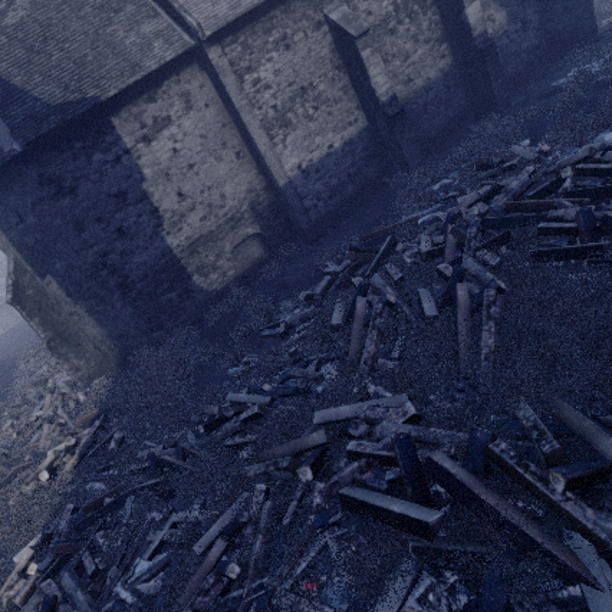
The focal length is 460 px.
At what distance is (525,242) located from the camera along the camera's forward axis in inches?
339

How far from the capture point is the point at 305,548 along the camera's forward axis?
504 centimetres

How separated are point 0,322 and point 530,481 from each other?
66641mm

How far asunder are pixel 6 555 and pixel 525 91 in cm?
2244

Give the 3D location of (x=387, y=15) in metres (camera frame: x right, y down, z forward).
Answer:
(2.66, -9.61, 17.14)

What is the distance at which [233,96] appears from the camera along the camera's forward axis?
15110 millimetres

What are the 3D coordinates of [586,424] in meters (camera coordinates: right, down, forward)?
(2.83, 1.22, 4.69)

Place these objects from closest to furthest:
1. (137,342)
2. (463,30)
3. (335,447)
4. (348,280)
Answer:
(335,447)
(348,280)
(137,342)
(463,30)

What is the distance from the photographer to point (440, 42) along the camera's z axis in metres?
18.2

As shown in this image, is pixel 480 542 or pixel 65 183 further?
pixel 65 183

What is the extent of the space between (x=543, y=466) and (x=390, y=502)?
163cm

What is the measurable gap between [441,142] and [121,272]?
12.8 meters

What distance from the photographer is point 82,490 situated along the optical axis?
9101 millimetres

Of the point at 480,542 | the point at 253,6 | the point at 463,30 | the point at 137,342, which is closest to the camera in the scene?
the point at 480,542

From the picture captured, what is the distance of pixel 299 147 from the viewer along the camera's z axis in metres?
16.3

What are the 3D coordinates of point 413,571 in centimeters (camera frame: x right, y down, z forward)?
(109, 271, 443)

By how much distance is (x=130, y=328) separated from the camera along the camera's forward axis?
15687mm

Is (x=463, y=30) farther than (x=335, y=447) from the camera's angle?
Yes

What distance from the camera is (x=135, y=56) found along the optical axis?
14.2m

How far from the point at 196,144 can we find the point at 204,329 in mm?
5928

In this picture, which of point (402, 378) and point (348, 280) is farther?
point (348, 280)

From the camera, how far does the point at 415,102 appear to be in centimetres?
1811

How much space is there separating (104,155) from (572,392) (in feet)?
45.3
